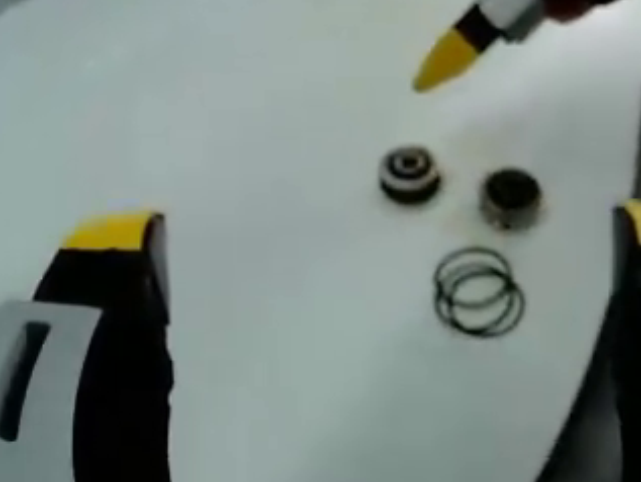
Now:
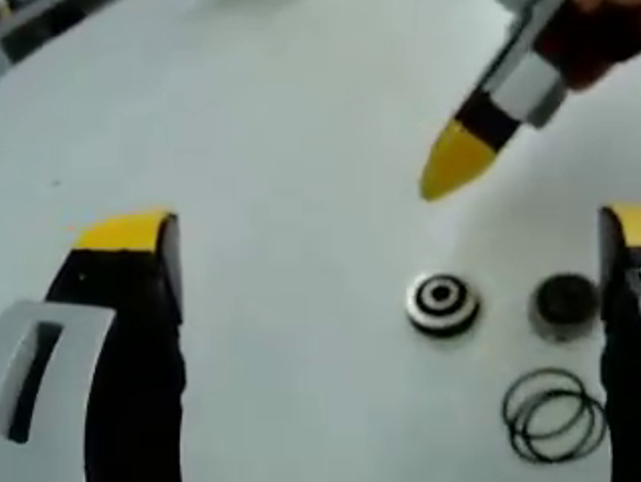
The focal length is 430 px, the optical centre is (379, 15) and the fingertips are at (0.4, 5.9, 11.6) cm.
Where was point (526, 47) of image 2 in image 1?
out of view
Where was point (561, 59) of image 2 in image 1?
out of view
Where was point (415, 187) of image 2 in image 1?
[409, 81]
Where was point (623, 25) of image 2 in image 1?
out of view
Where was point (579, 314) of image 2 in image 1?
[520, 201]
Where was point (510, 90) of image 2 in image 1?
[495, 2]
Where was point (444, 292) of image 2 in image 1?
[412, 162]
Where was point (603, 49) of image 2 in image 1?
out of view
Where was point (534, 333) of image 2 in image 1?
[482, 215]
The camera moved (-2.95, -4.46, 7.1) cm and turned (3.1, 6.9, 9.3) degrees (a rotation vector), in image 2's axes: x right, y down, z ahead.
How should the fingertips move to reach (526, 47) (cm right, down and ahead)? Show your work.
Same point in image 1: out of view, so can't triangulate
Depth ≈ 21.0 cm
Right of the camera ≈ 7.5 cm
Down from the camera ≈ 1.7 cm
Offset = (right, down, depth) - fingertips = (7.5, 1.7, 21.0) - (0.4, 5.9, 11.6) = (7.1, -4.2, 9.4) cm
Would closing now pinch that exact spot? no
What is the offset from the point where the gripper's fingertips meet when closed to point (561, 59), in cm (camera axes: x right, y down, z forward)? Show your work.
Same point in image 1: out of view, so can't triangulate
Depth ≈ 20.9 cm
Right of the camera ≈ 9.4 cm
Down from the camera ≈ 2.3 cm
Offset = (right, down, depth) - fingertips = (9.4, 2.3, 20.9) - (0.4, 5.9, 11.6) = (9.0, -3.6, 9.3) cm
Would closing now pinch that exact spot? no
